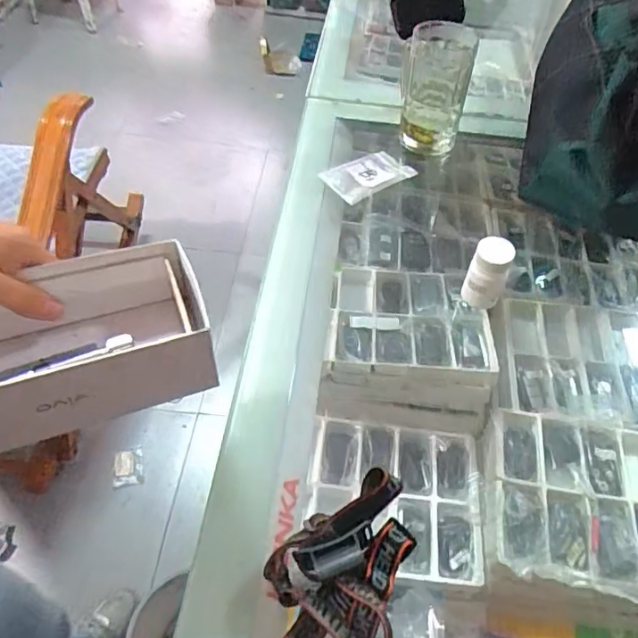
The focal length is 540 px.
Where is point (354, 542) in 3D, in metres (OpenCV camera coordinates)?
(0.025, 0.148, 0.356)

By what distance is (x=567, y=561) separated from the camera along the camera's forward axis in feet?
1.674

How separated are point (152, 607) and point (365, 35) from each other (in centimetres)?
138.3

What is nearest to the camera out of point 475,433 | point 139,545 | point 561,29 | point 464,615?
point 464,615

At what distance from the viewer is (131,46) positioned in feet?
8.287

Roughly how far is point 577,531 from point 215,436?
993mm

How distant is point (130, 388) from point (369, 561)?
195 millimetres

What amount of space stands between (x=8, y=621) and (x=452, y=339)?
25.39 inches

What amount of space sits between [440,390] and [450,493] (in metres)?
0.124

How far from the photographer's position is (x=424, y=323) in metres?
0.644

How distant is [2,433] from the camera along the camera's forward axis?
321 millimetres

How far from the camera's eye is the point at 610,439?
0.589 meters

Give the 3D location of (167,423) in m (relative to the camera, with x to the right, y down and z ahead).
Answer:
(-0.375, 0.261, 1.382)

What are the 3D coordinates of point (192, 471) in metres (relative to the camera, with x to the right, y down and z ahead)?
(-0.297, 0.363, 1.309)

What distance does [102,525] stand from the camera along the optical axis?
124.3 centimetres

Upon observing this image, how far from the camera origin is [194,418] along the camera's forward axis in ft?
4.562

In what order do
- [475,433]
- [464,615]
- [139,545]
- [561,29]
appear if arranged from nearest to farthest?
1. [464,615]
2. [475,433]
3. [561,29]
4. [139,545]

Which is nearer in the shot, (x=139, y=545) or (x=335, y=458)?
(x=335, y=458)

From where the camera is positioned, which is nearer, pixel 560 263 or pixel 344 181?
pixel 344 181

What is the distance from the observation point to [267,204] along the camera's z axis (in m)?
1.867

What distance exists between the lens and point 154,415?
139.7 centimetres

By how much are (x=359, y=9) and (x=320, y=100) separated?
1.651 feet
